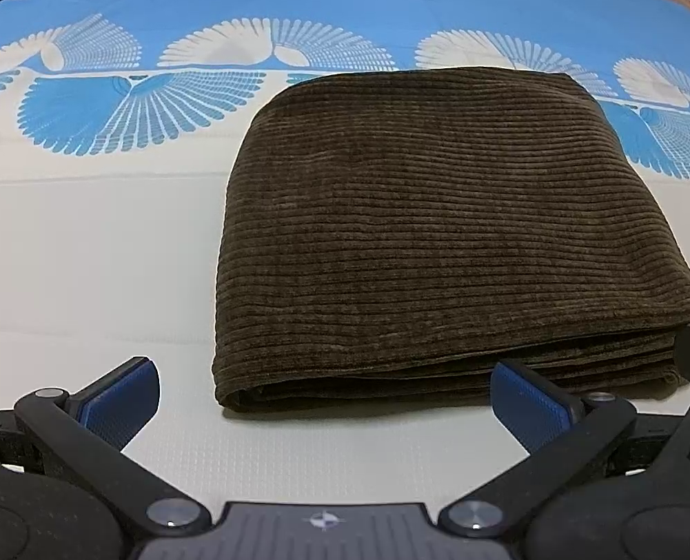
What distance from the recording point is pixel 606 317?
267 mm

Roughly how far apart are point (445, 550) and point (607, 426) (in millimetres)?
44

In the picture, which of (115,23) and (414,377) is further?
(115,23)

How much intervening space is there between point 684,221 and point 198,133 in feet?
1.54

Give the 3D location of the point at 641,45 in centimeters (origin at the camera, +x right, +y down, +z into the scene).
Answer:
(51.4, -39.3, 71.2)

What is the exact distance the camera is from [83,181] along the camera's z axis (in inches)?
15.37

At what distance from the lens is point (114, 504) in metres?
0.06

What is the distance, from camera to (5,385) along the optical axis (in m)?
0.26

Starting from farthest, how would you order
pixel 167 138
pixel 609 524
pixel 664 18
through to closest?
pixel 664 18 > pixel 167 138 > pixel 609 524

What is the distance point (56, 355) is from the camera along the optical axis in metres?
0.28

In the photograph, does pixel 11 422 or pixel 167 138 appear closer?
pixel 11 422

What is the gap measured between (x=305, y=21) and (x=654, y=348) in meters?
0.58

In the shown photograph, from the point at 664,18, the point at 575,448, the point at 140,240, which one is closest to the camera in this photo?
the point at 575,448

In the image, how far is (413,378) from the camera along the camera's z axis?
27.3cm

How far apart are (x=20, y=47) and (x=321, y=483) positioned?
683 millimetres

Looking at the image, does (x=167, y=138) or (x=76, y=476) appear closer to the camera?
(x=76, y=476)

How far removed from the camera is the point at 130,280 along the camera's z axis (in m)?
0.33

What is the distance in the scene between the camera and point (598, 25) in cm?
74.7

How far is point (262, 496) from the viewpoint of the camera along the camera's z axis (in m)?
0.25

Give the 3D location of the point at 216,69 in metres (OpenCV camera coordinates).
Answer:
(-0.143, -0.232, 0.526)

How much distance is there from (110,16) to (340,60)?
36.9cm

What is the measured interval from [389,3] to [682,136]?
1.539ft

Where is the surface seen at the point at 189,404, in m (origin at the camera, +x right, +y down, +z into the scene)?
(-0.087, 0.071, 0.275)
